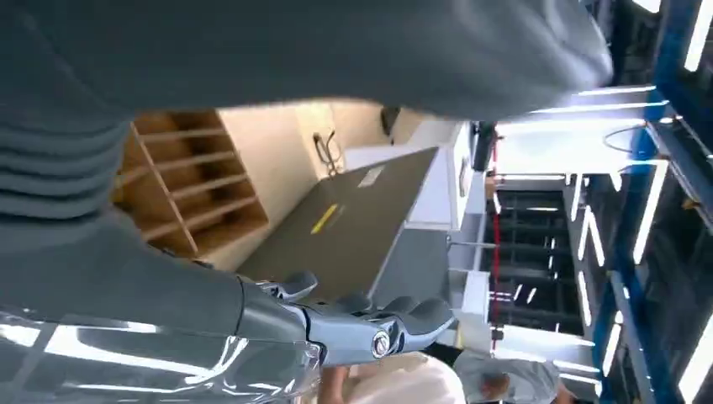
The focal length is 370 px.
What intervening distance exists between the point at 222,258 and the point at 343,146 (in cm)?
41.7

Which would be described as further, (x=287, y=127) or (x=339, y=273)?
(x=287, y=127)

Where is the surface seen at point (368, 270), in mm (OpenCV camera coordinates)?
(12, 66, 368)

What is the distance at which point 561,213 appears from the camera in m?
4.408

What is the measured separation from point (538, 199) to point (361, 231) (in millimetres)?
4627

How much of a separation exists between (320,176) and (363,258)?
1.191ft

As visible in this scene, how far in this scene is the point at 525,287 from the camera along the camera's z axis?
459.1 centimetres

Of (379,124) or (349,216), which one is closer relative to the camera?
(349,216)

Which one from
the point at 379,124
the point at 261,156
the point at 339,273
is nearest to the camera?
the point at 339,273

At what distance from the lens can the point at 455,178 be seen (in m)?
0.696

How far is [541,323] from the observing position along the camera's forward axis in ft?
14.857

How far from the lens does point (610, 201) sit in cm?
424.0

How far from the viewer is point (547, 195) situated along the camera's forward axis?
4.460 m

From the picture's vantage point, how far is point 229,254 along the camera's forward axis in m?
0.503

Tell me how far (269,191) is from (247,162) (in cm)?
6.9

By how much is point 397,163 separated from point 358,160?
0.770ft

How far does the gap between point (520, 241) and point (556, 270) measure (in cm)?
54.1

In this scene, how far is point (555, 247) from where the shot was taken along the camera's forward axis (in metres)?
4.451

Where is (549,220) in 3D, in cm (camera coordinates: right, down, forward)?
(236.8, 18.9, 445.5)

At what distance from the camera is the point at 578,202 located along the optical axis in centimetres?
432.4

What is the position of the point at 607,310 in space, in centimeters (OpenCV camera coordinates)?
(290.4, 123.2, 417.6)

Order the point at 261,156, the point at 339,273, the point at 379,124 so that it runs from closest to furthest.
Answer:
the point at 339,273
the point at 261,156
the point at 379,124

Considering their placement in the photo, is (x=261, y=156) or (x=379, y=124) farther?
(x=379, y=124)
